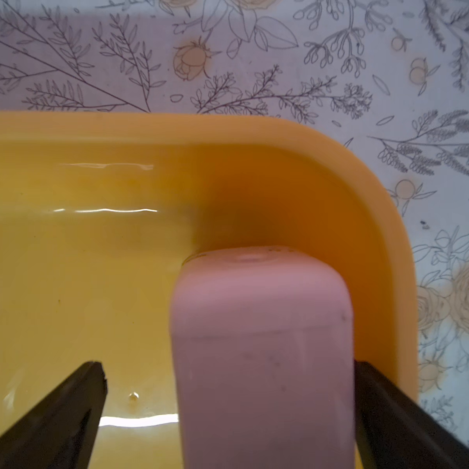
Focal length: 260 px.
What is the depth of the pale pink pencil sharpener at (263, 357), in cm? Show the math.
Real size ≈ 5.0 cm
Opposite edges: (173, 360), (352, 356)
Apparent size = sqrt((352 - 173)^2 + (360 - 356)^2) = 179 px
Distance = focal length * real size / apparent size = 260 * 5.0 / 179 = 7.3 cm
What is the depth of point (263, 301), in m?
0.070
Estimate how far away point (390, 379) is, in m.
0.086
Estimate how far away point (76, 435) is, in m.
0.083
